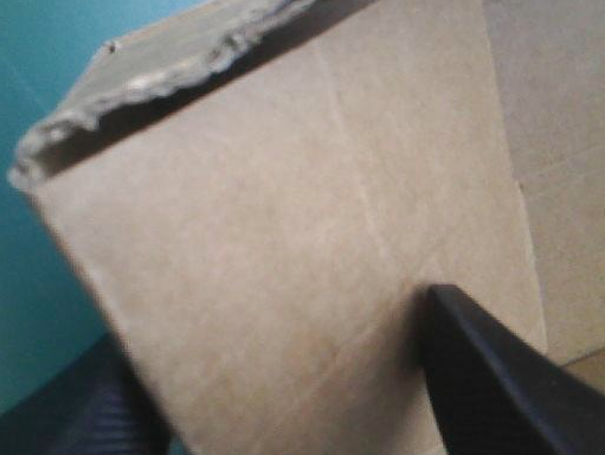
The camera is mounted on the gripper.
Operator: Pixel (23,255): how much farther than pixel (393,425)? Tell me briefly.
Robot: Something like 114 mm.
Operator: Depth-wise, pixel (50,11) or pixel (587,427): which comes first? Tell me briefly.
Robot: Closer: pixel (587,427)
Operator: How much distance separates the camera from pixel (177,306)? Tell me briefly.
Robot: Pixel (177,306) sits about 83 mm away.
